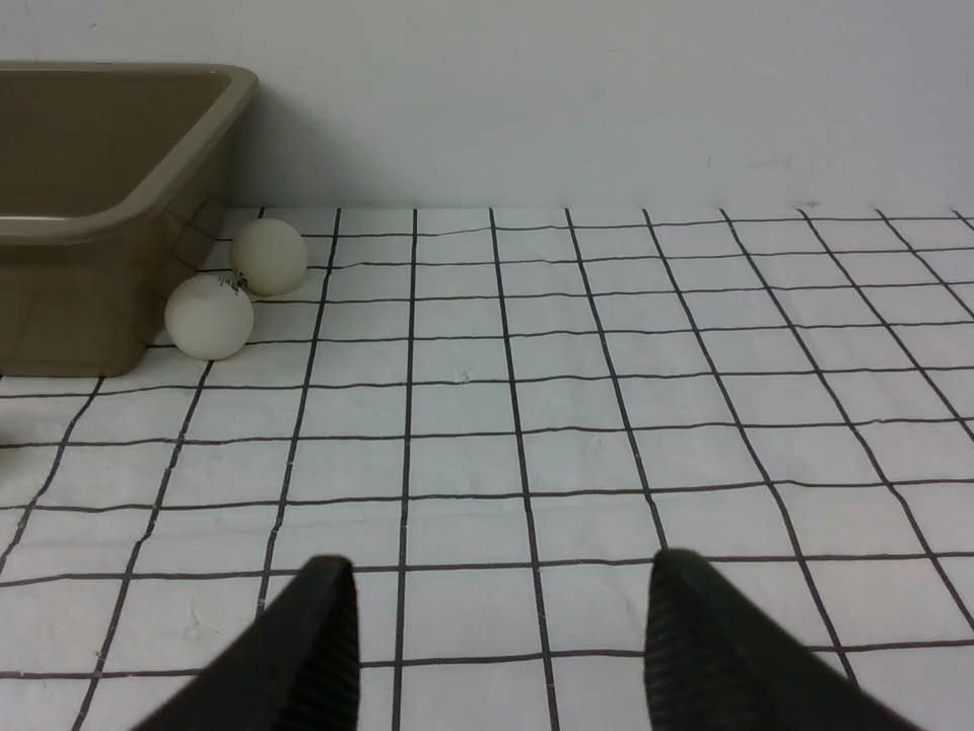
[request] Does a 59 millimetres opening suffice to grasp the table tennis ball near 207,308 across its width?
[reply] yes
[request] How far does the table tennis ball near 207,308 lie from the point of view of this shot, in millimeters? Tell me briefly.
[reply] About 420 millimetres from the camera.
